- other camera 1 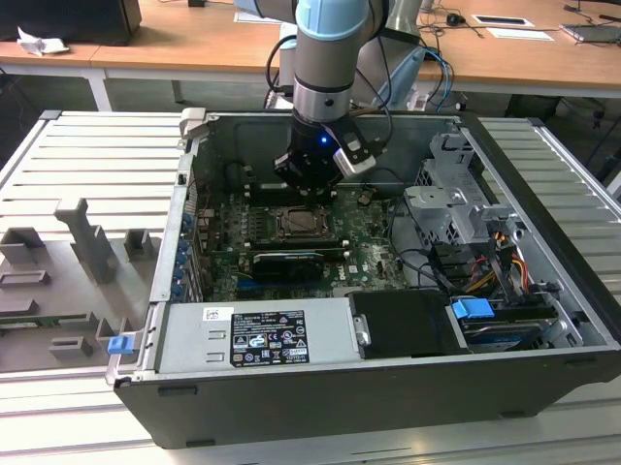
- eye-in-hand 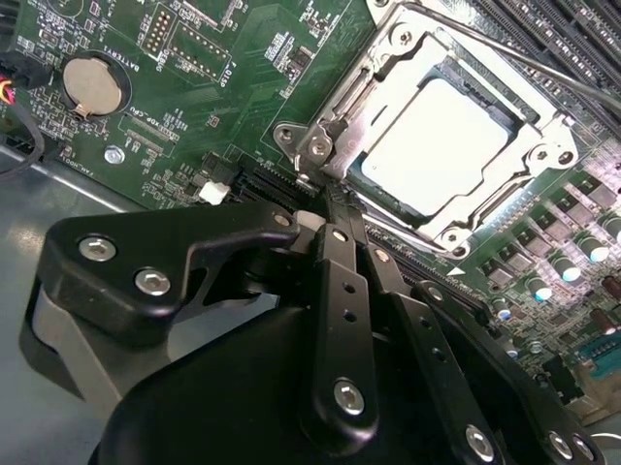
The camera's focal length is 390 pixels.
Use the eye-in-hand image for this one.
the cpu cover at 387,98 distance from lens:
13 cm.
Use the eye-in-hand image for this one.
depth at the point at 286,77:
14 cm.
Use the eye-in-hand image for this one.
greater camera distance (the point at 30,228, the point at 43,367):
The point at 30,228.
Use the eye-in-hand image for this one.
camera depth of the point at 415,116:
13 cm.
